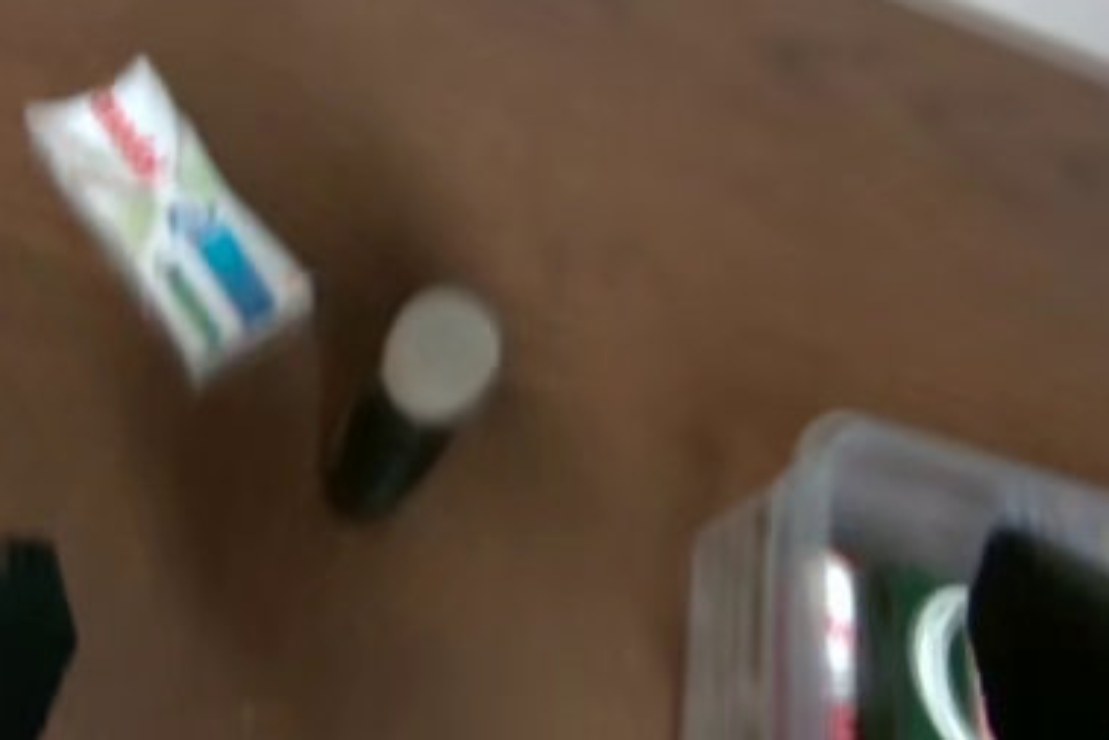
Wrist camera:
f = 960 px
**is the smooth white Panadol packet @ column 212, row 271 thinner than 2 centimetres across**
No.

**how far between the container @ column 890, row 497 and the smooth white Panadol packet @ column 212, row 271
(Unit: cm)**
It comes to 25.4 centimetres.

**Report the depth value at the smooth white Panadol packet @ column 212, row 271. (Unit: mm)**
Close to 337 millimetres.

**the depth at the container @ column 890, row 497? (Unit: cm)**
Around 33.9 centimetres.

